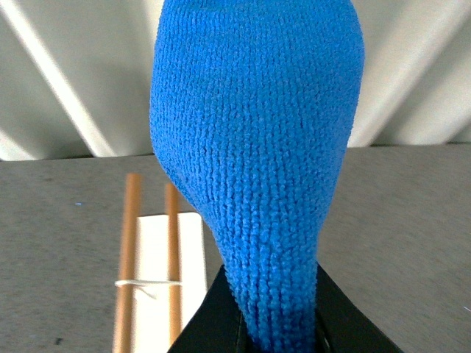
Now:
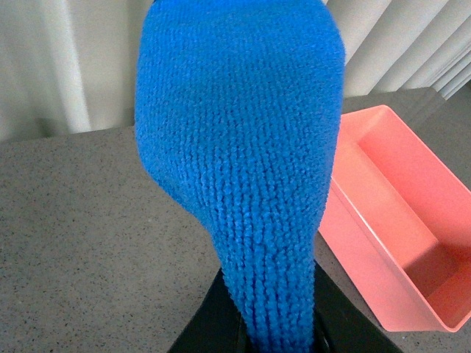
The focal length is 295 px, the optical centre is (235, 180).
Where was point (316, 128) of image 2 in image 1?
moved
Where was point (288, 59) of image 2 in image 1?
moved
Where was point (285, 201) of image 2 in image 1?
moved
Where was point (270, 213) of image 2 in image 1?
moved
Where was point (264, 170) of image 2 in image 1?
moved
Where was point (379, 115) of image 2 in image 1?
out of view
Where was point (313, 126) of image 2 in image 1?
moved
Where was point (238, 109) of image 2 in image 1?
moved
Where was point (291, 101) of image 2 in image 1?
moved
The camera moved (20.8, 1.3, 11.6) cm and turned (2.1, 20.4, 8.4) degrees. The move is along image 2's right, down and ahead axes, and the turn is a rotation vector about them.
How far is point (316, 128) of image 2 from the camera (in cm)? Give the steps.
In image 1: it moved, so can't triangulate
Estimated depth: about 8.7 cm
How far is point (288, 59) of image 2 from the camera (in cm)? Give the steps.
In image 1: it moved, so can't triangulate
Estimated depth: about 10.5 cm
